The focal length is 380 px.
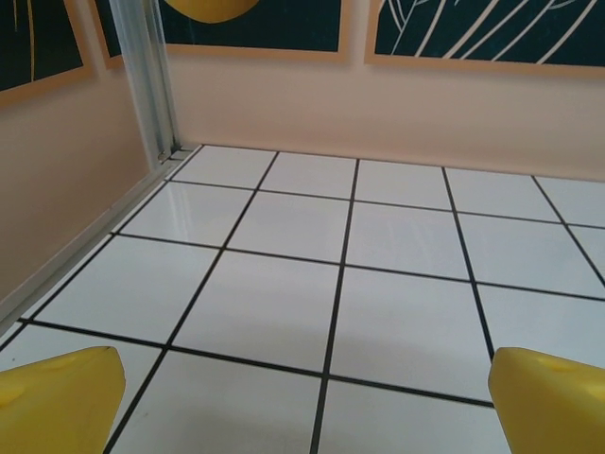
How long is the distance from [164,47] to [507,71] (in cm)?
40.3

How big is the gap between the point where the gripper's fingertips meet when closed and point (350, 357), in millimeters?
144

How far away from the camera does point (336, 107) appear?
1.513 ft

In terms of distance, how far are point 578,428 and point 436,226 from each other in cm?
28.9

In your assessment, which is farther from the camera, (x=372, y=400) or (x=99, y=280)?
(x=99, y=280)

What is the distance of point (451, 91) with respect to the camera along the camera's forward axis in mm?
427

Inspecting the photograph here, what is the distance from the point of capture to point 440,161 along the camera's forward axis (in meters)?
0.466

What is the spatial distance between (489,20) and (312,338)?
37.4cm

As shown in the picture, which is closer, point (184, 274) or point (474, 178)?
point (184, 274)

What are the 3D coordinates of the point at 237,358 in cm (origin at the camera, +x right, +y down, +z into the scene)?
(-3.8, 7.8, 22.6)

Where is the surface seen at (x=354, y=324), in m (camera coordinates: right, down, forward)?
(0.036, 0.063, 0.248)

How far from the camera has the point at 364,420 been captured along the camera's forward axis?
0.642 ft

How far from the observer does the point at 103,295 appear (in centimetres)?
26.7

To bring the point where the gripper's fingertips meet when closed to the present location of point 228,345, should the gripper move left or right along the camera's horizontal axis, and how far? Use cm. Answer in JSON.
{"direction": "left", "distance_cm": 4.7}

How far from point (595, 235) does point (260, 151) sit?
360 mm

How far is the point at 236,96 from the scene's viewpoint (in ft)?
1.570

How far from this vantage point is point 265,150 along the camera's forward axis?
1.559 feet

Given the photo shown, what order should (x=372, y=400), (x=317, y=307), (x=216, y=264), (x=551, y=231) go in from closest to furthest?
(x=372, y=400) → (x=317, y=307) → (x=216, y=264) → (x=551, y=231)

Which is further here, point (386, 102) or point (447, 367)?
point (386, 102)

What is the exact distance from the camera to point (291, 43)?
0.434 meters

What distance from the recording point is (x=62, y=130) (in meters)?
0.350

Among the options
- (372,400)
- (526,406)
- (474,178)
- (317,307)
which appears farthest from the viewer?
(474,178)

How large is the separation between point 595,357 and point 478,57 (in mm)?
320

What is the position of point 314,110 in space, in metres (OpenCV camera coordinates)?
(0.017, -0.149, 0.468)

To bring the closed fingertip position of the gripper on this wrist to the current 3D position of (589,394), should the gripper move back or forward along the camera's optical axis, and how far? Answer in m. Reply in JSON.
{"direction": "back", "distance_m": 0.026}

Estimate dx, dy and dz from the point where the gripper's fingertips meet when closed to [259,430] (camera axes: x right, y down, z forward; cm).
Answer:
(-2.3, 6.9, 9.7)

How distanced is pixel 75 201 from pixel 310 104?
28.5cm
